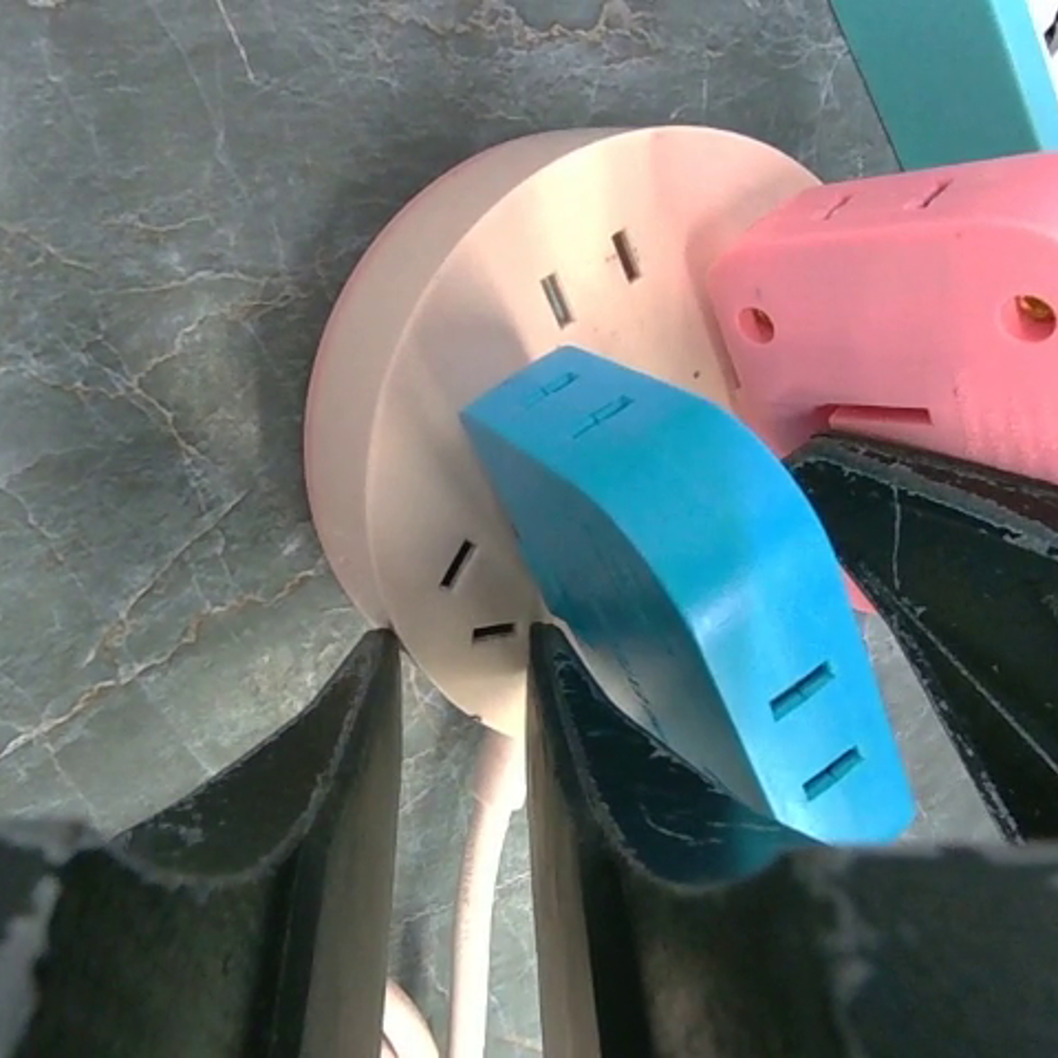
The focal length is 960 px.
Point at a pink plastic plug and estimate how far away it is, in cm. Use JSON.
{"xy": [953, 303], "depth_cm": 10.8}
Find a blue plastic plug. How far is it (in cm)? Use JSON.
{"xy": [679, 560], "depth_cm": 9.1}
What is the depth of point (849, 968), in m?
0.03
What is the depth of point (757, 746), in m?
0.10
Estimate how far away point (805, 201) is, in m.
0.12
